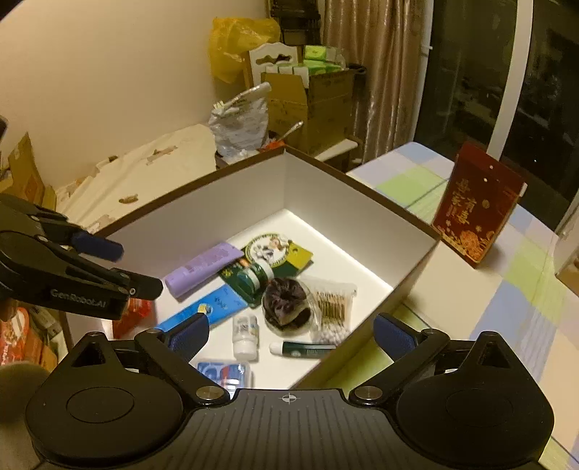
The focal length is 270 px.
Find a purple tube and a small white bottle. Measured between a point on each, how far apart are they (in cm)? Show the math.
Purple tube: pixel (187, 276), depth ~ 32.3 cm
Small white bottle: pixel (246, 332), depth ~ 27.2 cm
Offset in the image plane ~ 9.7 cm
Depth offset = 32.3 - 27.2 = 5.1 cm
Total distance = sqrt(offset in the image plane**2 + depth offset**2) = sqrt(9.7**2 + 5.1**2) = 11.0 cm
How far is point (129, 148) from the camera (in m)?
1.298
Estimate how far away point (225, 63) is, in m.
1.176
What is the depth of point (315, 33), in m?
1.489
